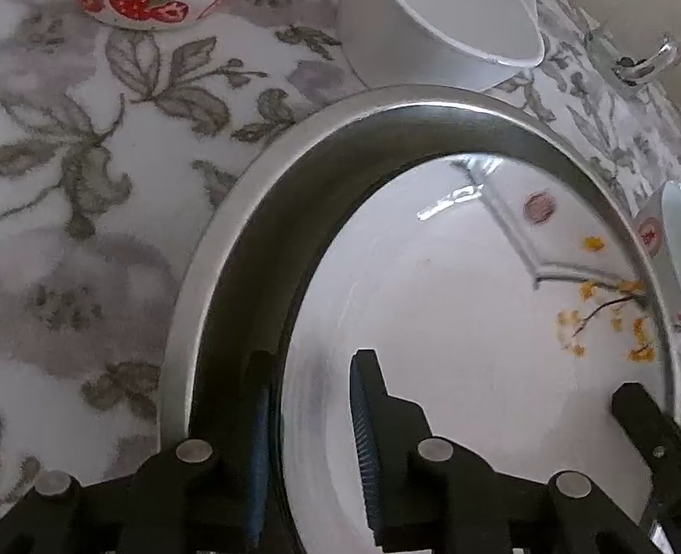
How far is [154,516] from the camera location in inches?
2.44

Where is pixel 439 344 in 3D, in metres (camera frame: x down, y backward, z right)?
(0.025, -0.165, 0.036)

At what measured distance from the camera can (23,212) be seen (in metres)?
0.14

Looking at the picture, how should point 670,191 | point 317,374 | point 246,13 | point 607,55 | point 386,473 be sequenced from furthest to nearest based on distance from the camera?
point 607,55 → point 670,191 → point 246,13 → point 317,374 → point 386,473

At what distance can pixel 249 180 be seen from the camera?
4.84 inches

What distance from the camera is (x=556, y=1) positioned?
15.39 inches

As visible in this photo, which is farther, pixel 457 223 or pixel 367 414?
pixel 457 223

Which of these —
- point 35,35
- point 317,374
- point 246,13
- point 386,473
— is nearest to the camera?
point 386,473

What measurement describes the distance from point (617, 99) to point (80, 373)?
0.48 meters

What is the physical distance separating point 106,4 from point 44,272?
0.12 metres

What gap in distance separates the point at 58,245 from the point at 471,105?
0.17 meters

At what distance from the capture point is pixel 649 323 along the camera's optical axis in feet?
0.63

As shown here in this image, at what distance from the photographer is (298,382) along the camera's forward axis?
123mm

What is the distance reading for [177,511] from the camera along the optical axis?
6.3 cm

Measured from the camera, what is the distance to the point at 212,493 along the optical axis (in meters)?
0.07

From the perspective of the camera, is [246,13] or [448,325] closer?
[448,325]

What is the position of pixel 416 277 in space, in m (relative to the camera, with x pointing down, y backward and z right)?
(0.000, -0.163, 0.027)

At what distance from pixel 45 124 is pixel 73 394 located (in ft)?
0.35

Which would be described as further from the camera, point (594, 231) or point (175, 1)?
point (594, 231)

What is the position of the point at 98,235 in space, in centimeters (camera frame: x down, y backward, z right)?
(-1.4, -15.1, -8.8)

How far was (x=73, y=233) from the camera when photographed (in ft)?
0.48

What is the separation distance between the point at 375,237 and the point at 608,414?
139mm

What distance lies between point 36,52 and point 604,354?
0.30m
